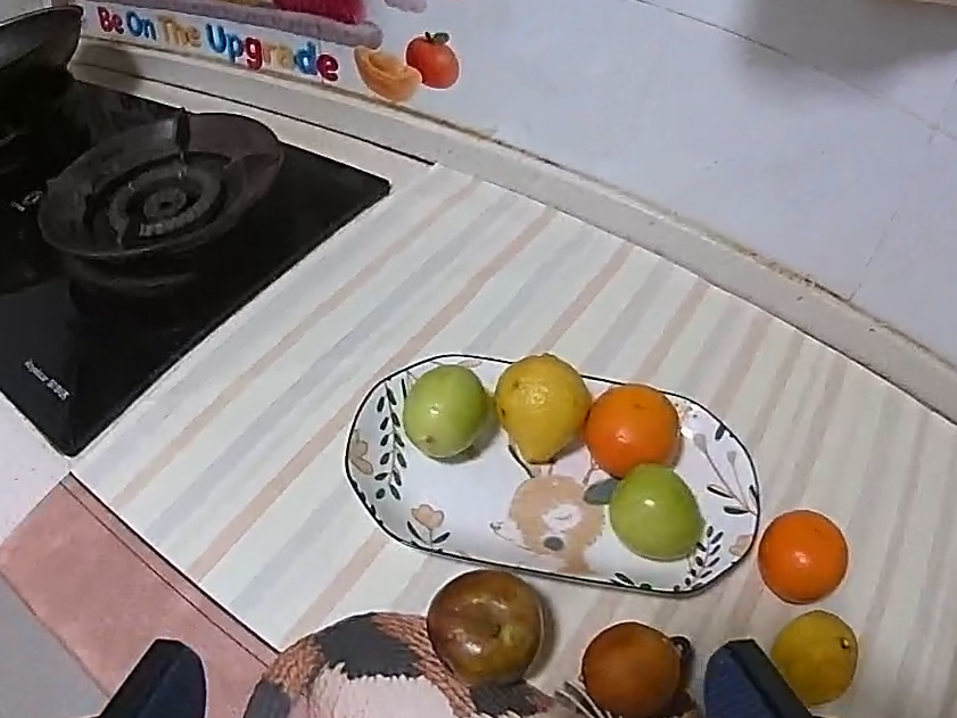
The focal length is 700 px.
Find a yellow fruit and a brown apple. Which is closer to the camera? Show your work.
Yellow fruit: pixel (544, 399), depth ≈ 43.9 cm
Brown apple: pixel (487, 620), depth ≈ 36.1 cm
Compare the depths: 36.1 < 43.9
Answer: brown apple
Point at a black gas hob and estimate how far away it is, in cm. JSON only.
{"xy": [69, 322], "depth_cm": 54.8}
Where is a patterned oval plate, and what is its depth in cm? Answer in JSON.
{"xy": [487, 506], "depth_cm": 45.6}
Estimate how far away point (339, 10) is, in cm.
61.3
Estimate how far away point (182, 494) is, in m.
0.46
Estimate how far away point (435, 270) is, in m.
0.59
